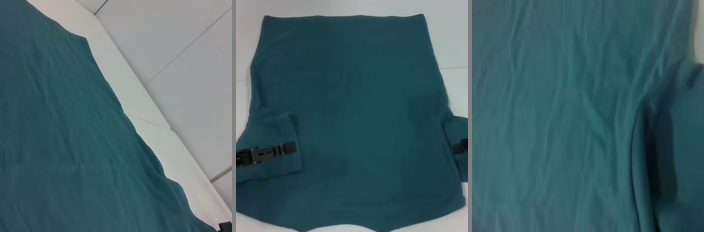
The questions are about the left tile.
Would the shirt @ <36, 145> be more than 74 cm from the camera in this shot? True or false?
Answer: False
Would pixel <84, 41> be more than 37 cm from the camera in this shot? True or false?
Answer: True
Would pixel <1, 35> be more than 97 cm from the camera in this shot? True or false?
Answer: False
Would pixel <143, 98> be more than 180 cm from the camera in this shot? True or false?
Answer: False
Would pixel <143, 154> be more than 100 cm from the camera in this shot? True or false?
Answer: False
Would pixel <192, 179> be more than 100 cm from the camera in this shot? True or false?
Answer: False
